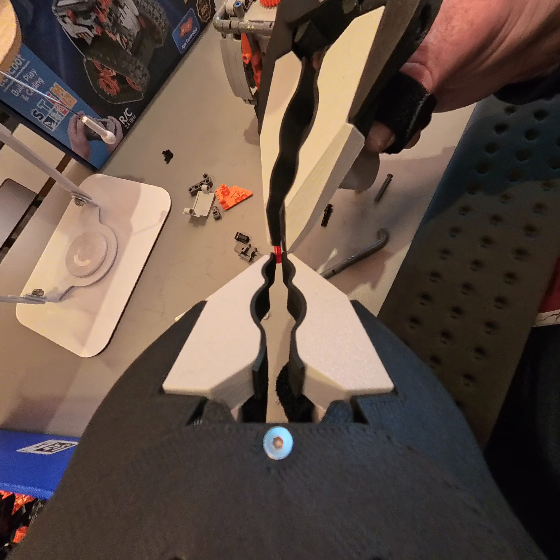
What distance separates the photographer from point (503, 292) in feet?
0.597

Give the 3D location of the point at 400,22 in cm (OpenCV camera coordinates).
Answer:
(4.3, -9.2, 8.4)

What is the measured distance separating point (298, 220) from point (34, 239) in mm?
431

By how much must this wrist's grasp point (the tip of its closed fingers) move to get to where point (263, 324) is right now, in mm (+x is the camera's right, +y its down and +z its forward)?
(-17, 61, 88)

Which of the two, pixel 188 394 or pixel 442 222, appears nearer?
pixel 188 394

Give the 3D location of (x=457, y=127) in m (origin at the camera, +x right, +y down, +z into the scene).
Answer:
(0.183, -0.158, 0.242)

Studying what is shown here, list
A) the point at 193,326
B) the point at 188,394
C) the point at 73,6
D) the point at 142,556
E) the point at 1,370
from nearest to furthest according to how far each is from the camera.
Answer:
the point at 142,556 → the point at 188,394 → the point at 193,326 → the point at 73,6 → the point at 1,370

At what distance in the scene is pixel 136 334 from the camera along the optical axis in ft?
0.884

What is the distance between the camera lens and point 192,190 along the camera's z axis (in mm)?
290

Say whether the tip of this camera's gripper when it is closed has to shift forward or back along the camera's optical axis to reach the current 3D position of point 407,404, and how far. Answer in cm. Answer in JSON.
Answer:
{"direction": "back", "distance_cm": 9.2}

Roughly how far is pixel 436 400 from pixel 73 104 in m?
0.444

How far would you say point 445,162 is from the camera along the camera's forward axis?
0.777ft

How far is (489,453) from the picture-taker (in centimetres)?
18.0

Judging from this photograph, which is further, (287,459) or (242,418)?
(242,418)

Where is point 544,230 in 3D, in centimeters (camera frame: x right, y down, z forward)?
(20.8, -3.9, 18.5)

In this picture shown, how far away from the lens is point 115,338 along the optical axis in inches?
10.79

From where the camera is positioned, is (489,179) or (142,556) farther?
(489,179)

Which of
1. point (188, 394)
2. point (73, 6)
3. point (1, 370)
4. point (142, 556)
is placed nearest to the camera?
point (142, 556)

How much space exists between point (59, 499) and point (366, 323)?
0.087 meters

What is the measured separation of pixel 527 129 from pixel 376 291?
19.1cm

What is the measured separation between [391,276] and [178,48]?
0.450 meters

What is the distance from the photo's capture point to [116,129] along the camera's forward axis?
1.113ft

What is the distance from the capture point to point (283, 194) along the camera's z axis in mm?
132

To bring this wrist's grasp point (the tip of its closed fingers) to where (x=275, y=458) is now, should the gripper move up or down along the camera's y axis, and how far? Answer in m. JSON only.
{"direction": "down", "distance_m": 0.052}

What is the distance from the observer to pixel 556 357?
0.557ft

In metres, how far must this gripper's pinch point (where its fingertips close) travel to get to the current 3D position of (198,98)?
0.330

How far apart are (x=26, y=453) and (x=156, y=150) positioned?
0.362 m
